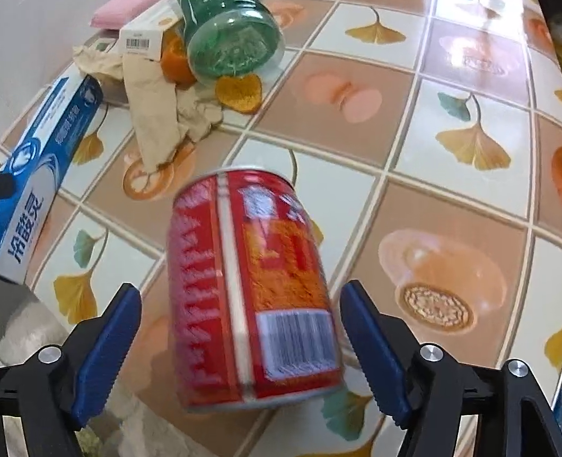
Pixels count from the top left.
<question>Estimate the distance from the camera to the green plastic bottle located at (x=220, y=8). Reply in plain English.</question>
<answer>It's about 0.175 meters away.</answer>
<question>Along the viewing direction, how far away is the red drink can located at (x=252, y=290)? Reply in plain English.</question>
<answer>0.098 meters from the camera.</answer>
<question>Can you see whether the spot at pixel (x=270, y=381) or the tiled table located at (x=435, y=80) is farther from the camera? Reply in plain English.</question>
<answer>The tiled table located at (x=435, y=80) is farther.</answer>
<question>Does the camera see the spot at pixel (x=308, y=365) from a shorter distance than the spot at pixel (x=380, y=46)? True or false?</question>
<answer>True.</answer>
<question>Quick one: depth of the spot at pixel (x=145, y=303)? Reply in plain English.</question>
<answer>Close to 0.169 meters.</answer>
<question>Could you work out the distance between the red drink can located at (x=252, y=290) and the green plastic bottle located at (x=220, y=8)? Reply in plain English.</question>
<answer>Around 0.180 meters, point to point.</answer>
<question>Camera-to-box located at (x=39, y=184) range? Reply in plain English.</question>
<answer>I'd estimate 0.206 meters.</answer>
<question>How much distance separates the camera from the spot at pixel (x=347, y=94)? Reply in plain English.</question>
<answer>0.209 meters or so.</answer>
